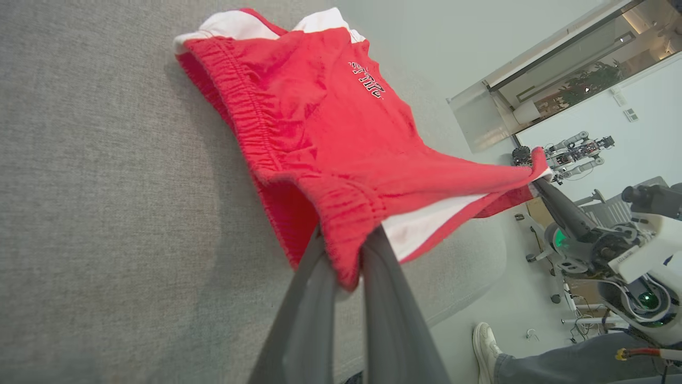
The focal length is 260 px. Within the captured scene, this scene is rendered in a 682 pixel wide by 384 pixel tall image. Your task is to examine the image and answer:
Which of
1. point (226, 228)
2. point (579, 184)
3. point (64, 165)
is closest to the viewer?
point (64, 165)

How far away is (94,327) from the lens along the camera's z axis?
0.10m

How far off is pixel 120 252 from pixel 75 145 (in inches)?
2.05

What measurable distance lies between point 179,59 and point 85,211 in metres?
0.10

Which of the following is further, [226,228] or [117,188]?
[226,228]

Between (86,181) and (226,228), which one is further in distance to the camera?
(226,228)

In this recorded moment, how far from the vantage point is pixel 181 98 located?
15.1 cm

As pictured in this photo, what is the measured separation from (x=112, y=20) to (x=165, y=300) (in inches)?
6.04

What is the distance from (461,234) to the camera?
0.38 metres

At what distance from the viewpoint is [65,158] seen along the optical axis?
0.11 meters

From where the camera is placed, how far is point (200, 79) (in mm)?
159

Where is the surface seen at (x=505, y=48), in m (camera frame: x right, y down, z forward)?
(0.605, -0.500, 0.934)

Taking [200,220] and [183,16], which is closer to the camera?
[200,220]

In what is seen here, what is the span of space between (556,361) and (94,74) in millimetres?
1064

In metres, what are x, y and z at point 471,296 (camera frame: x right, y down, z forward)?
(0.178, 0.152, 0.349)

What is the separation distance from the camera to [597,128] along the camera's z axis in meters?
2.54

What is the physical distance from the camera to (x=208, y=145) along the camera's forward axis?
6.05 inches

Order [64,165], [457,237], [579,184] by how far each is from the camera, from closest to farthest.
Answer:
1. [64,165]
2. [457,237]
3. [579,184]

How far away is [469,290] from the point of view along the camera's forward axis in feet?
1.14

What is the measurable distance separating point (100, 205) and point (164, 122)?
0.05 m

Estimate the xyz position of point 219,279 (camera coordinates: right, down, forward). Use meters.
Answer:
(-0.065, 0.051, 0.139)

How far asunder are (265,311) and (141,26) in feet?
0.60

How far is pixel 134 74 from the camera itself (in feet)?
0.45
